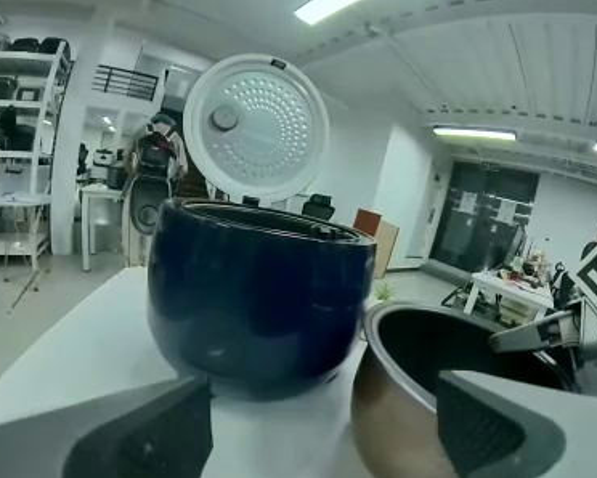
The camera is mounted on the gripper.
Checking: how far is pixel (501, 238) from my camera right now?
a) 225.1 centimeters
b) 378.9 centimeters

b

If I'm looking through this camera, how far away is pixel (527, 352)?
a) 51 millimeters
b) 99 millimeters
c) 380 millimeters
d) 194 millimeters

d

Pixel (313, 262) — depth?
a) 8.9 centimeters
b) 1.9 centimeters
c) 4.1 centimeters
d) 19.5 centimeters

d

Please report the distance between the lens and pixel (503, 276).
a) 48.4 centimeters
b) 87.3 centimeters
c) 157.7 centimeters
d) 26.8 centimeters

c

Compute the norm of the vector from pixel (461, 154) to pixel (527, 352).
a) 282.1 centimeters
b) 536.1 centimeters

b

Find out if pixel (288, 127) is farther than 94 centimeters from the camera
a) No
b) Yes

a

